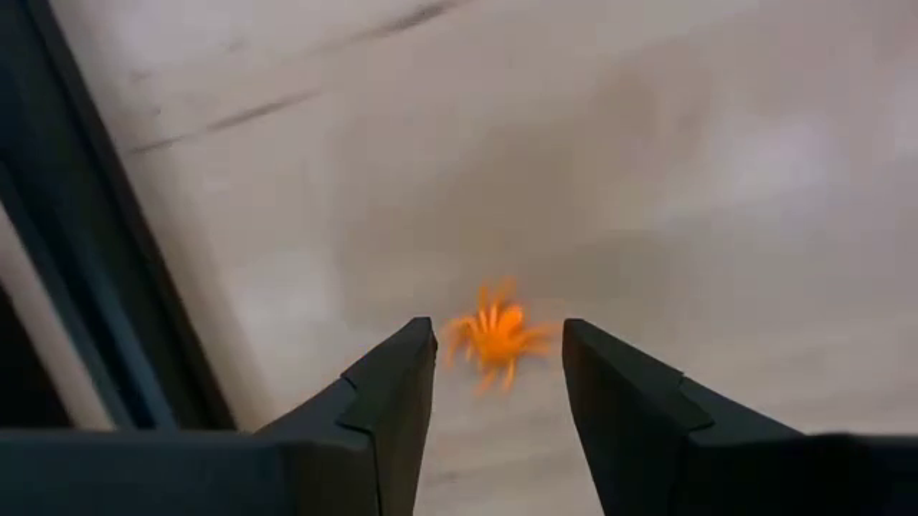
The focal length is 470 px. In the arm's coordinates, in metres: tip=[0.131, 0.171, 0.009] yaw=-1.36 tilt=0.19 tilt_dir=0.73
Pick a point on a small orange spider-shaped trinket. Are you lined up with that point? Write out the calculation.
Small orange spider-shaped trinket: pixel (495, 340)
Going straight down, the gripper lands at: (505, 314)
Gap right in the image: about -0.003 m
Gap up in the image: about -0.008 m
Image right, in the arm's axes = (cos(yaw), sin(yaw)) = (cos(-1.36), sin(-1.36)) = (0.209, -0.978)
Image up, in the arm's axes = (-sin(yaw), cos(yaw)) = (0.978, 0.209)
Move = gap right * image right + gap up * image up = -0.003 * (0.209, -0.978) + (-0.008) * (0.978, 0.209) = (-0.008, 0.001) m
Target = tip + move = (0.131, 0.171) + (-0.008, 0.001) = (0.123, 0.172) m
Length of the move = sqrt((-0.008)^2 + 0.001^2) = 0.008 m
Lined up (within 0.02 m)? 0.008 < 0.02, so yes
